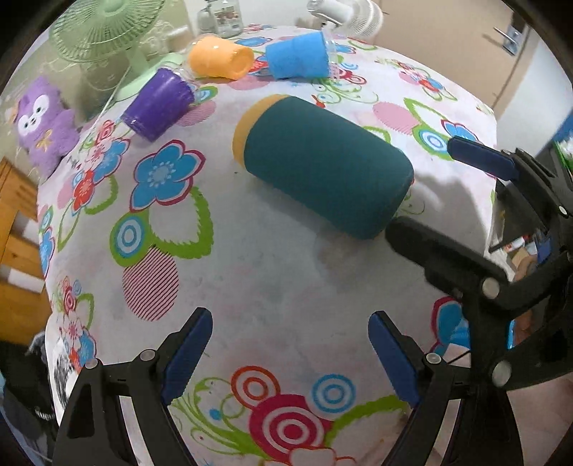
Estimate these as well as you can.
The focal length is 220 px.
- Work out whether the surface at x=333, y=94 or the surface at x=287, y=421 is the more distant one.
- The surface at x=333, y=94
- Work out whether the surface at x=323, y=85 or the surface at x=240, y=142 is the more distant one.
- The surface at x=323, y=85
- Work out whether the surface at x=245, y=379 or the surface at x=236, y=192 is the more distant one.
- The surface at x=236, y=192
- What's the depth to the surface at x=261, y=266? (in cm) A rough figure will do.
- 14 centimetres
